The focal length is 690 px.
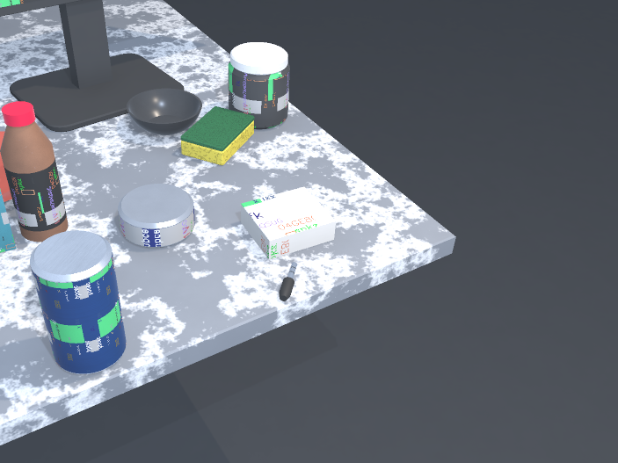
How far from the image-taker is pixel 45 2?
929mm

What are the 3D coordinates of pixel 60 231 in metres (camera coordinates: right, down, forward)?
(-0.281, 0.000, 0.779)

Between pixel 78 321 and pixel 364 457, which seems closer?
pixel 78 321

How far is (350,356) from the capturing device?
1514 mm

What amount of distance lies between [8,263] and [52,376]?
0.176 metres

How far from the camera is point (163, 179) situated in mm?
883

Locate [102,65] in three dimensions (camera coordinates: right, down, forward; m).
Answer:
(-0.313, -0.252, 1.044)

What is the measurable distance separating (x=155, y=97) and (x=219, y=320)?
0.440 m

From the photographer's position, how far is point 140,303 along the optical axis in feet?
2.316

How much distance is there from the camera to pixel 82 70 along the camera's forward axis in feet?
3.366

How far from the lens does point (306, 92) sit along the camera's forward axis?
2492mm

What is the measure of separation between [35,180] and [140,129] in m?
0.272

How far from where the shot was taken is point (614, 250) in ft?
6.122

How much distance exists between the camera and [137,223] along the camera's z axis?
0.755m

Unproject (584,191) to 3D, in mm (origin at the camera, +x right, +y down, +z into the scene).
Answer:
(840, -121, 2086)

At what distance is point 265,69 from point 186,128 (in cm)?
13.9

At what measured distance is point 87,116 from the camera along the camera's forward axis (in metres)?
0.977

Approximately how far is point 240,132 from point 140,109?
161 millimetres

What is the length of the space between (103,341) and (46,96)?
54.2cm
